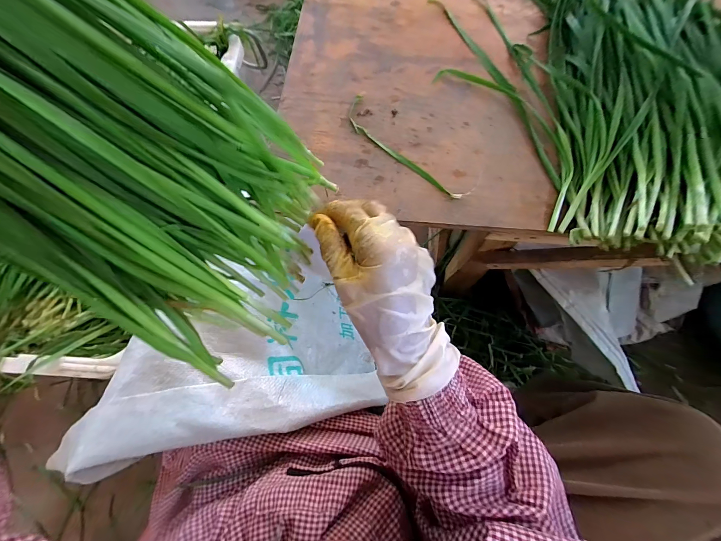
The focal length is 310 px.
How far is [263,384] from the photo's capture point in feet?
1.15

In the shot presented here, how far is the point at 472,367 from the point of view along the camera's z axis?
28.2cm

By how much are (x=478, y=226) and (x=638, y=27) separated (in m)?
0.30

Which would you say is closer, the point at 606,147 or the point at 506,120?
the point at 606,147

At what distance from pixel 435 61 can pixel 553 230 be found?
28.2 centimetres

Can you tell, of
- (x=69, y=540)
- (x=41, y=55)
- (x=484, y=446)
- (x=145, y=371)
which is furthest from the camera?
(x=69, y=540)

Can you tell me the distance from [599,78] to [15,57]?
0.50m

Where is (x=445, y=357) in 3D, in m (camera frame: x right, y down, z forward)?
(0.059, 0.061, 0.218)

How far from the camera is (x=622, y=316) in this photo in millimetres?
596

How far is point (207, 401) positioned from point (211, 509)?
0.10 m

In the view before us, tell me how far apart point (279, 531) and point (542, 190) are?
0.44 m

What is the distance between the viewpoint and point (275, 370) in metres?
0.38

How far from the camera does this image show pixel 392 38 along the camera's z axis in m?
0.45

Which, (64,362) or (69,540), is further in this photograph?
(69,540)

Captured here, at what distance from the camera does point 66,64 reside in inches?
4.67

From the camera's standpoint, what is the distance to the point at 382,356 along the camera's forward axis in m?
0.21

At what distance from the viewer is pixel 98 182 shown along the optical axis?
0.14 m

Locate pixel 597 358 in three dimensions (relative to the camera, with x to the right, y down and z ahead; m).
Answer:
(0.358, 0.133, 0.469)

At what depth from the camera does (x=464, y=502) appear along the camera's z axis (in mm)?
226

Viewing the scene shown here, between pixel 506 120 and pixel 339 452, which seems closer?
pixel 339 452

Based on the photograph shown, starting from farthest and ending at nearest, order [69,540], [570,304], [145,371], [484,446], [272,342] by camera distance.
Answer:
1. [69,540]
2. [570,304]
3. [272,342]
4. [145,371]
5. [484,446]

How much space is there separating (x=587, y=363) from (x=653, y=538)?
0.911 feet

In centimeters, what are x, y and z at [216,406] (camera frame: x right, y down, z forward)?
(-14.9, 14.0, 32.0)
